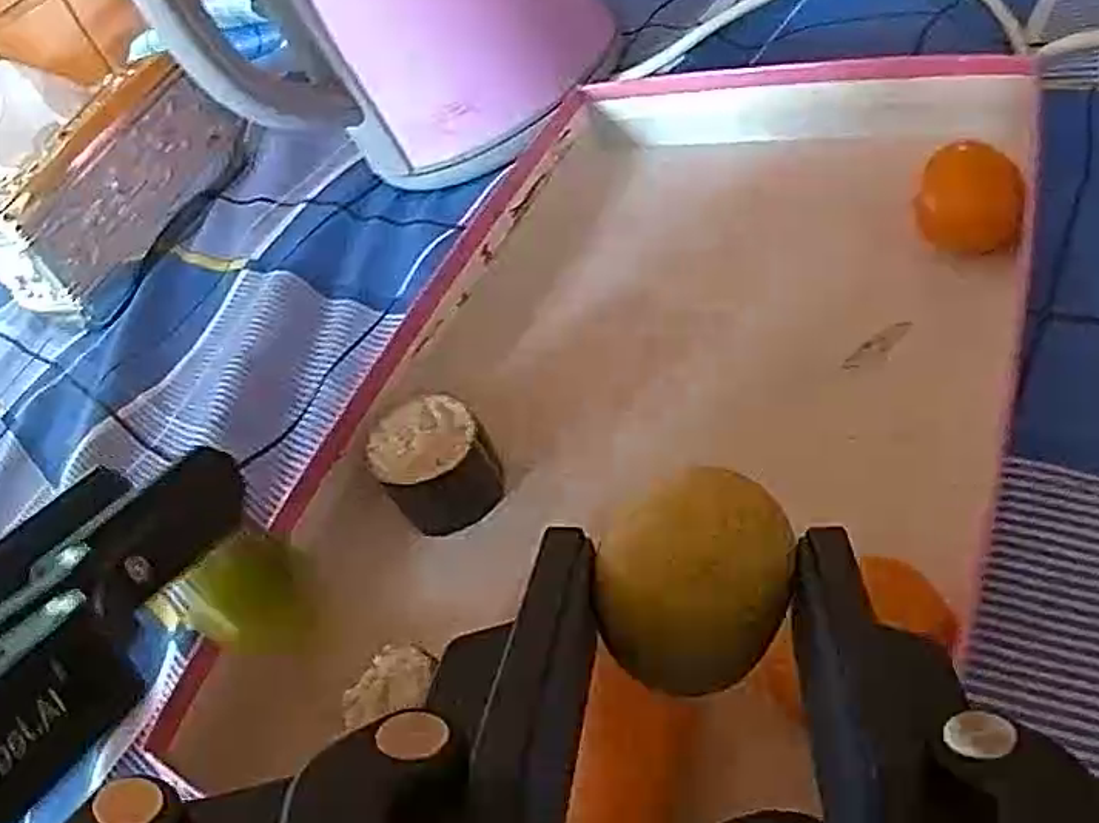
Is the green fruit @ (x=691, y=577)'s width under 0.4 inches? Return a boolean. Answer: false
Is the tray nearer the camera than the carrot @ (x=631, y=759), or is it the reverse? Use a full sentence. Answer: The nearer to the camera, of the tray and the carrot @ (x=631, y=759), is the carrot.
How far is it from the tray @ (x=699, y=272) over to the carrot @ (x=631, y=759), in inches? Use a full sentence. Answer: The carrot @ (x=631, y=759) lies at a distance from the tray @ (x=699, y=272) of about 7.0 inches.
